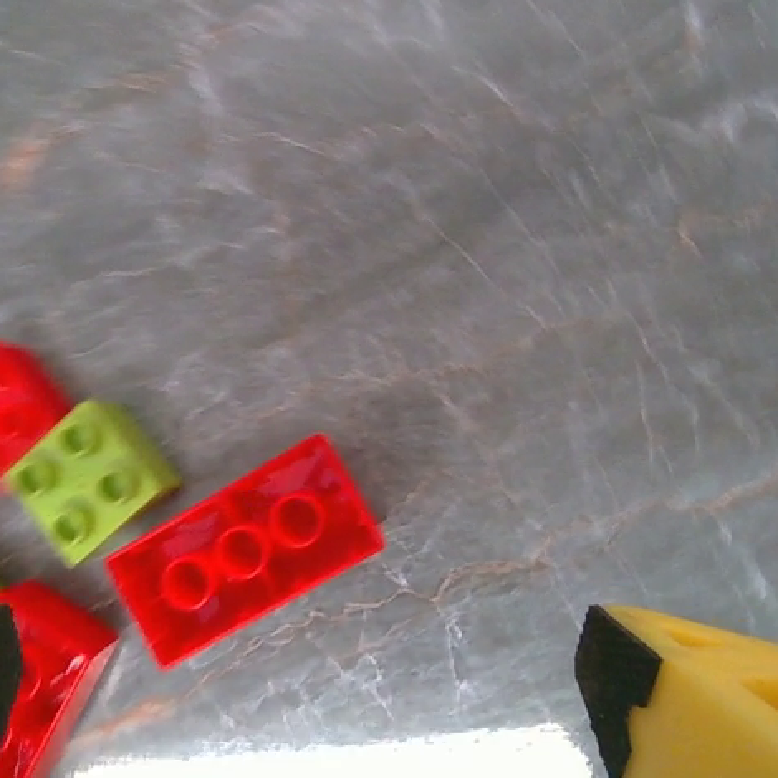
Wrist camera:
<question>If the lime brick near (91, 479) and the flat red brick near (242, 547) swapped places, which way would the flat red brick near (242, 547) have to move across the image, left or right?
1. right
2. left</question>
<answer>2</answer>
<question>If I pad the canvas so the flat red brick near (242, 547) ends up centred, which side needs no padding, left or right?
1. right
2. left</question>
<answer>1</answer>
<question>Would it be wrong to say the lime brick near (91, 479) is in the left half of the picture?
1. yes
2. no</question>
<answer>2</answer>
